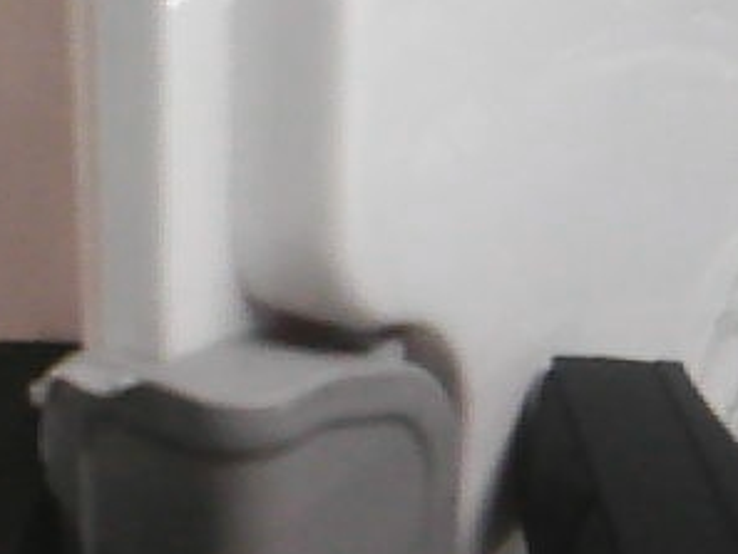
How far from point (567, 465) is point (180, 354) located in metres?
0.034

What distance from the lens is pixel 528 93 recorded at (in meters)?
0.108

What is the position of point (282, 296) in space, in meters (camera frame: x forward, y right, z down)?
(0.095, -0.007, 0.002)

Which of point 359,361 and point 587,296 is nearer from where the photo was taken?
point 359,361

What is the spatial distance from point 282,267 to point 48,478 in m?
0.023

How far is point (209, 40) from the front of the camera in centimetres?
8.6

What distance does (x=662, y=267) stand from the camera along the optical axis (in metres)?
0.137

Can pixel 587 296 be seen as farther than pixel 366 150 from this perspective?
Yes

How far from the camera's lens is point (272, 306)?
9.6 cm

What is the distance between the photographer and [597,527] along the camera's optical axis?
3.69 inches

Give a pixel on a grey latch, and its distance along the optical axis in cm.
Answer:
[254,547], 8.8 cm

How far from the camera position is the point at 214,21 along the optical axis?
0.281ft

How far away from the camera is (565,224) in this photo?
0.386ft

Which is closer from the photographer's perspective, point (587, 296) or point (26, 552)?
point (26, 552)

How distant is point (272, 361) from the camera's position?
3.63 inches

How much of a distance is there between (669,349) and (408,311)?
0.195 feet

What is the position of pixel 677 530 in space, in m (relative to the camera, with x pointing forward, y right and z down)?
(0.089, 0.021, 0.018)
